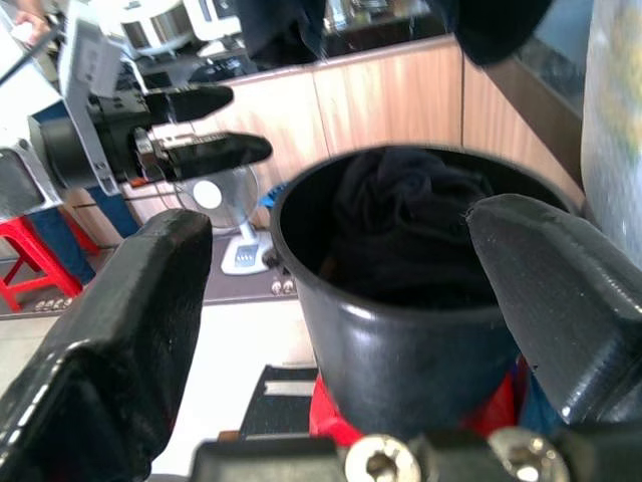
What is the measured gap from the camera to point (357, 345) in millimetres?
347

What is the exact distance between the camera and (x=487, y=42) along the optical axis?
0.903 feet

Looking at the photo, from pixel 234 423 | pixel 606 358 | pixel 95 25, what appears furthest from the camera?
pixel 234 423

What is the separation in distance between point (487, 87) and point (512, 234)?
97.1 cm

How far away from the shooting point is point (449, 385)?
351mm

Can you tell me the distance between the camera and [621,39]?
0.228m

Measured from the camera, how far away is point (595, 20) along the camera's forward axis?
0.865 feet

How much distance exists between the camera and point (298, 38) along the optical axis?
505 millimetres

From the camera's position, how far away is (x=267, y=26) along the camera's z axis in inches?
18.74

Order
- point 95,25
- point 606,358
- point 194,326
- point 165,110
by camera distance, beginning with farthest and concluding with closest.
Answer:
point 165,110, point 95,25, point 194,326, point 606,358

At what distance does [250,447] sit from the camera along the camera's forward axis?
0.049 meters

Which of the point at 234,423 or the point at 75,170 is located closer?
the point at 75,170

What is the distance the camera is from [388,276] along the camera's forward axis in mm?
419

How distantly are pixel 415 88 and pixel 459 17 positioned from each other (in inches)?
37.44

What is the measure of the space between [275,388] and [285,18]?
75.3 centimetres

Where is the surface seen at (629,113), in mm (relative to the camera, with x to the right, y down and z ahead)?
(179, -70, 227)

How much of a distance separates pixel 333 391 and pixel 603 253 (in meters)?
0.438

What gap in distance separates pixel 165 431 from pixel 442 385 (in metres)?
0.328

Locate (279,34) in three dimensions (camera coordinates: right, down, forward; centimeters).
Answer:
(-4.6, -24.5, 48.6)

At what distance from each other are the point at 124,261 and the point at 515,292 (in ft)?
0.247

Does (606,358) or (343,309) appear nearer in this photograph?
(606,358)

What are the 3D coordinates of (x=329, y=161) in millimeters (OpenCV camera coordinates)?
(15, -92, 487)

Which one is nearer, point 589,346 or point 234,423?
point 589,346
